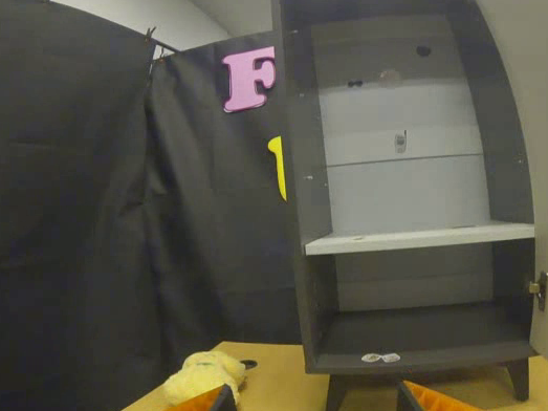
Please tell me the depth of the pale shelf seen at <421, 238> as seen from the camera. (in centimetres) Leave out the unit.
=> 40.5
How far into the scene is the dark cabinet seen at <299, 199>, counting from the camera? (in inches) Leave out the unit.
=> 18.3
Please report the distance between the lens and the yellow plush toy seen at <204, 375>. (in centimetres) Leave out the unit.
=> 48.3
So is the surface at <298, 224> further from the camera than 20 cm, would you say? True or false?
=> True
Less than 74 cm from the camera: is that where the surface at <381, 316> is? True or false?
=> True
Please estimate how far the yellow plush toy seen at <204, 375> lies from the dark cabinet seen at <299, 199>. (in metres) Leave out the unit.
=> 0.354
